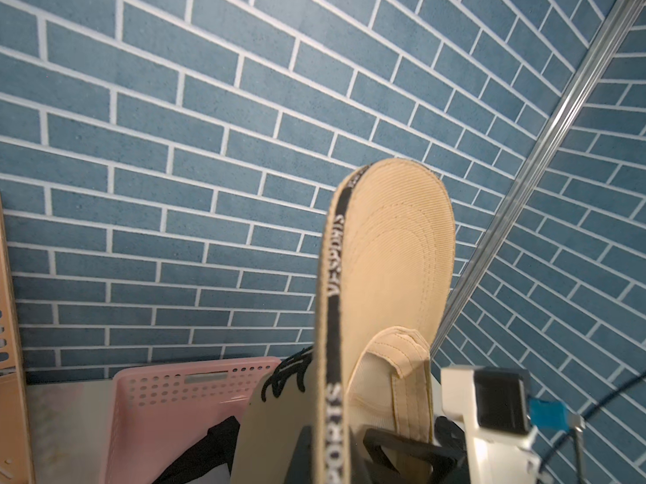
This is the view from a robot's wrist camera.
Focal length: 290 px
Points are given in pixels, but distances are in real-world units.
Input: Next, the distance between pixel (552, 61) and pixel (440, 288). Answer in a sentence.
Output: The direct distance between pixel (552, 61) and pixel (440, 288) works out to 24.2 in.
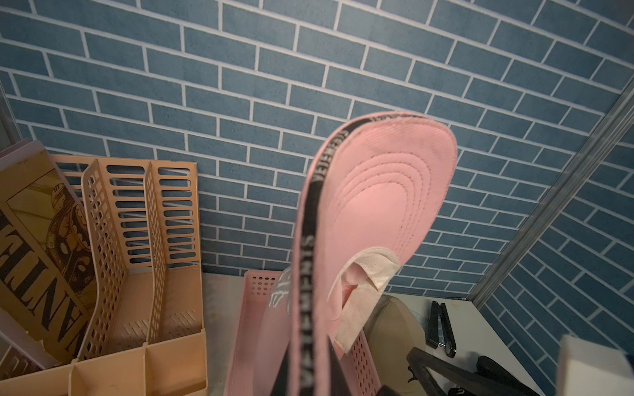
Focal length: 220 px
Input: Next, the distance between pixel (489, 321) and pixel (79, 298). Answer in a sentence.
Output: The direct distance between pixel (489, 321) and pixel (79, 298) works out to 39.0 in.
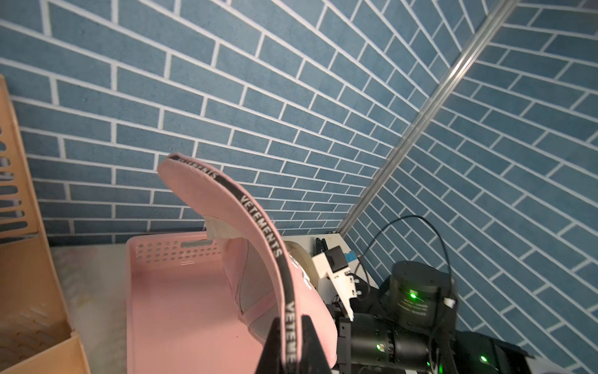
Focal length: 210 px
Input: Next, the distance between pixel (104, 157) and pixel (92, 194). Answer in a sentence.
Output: The direct distance between pixel (104, 157) and pixel (92, 194) works out to 3.1 in.
